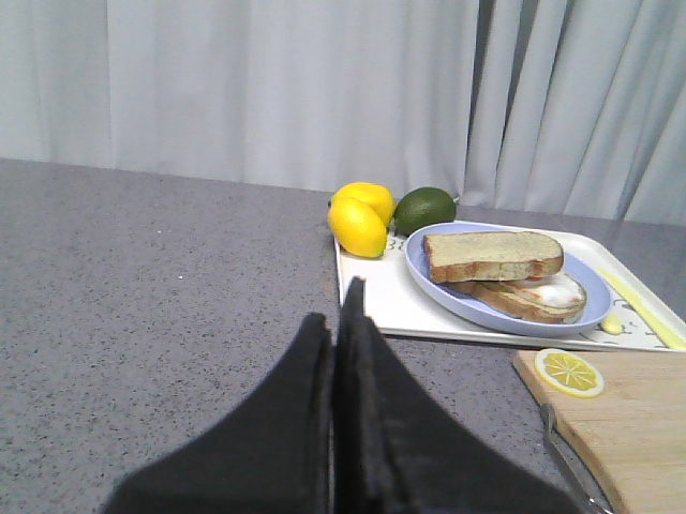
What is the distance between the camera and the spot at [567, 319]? I'd say 52.2 cm.
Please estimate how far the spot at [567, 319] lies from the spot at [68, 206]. It comes to 58.0 cm.
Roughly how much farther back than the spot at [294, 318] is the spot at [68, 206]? It's 14.0 cm farther away.
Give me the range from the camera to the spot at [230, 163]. About 77.5 cm.
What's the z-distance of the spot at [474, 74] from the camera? About 74.5 cm.
